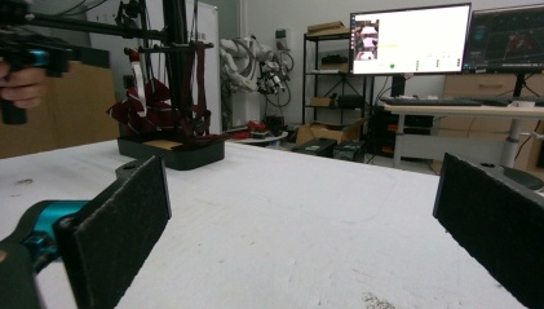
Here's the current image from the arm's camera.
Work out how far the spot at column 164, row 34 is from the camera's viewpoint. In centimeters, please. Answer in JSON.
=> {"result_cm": 136.5}
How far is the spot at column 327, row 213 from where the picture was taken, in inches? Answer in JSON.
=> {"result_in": 11.5}
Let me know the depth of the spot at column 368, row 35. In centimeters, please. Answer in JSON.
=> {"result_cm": 162.3}
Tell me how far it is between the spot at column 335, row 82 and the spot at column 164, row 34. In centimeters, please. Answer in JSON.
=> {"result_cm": 239.8}
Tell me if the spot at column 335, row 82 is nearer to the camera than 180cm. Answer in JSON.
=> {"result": false}
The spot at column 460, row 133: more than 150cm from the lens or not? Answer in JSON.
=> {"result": true}
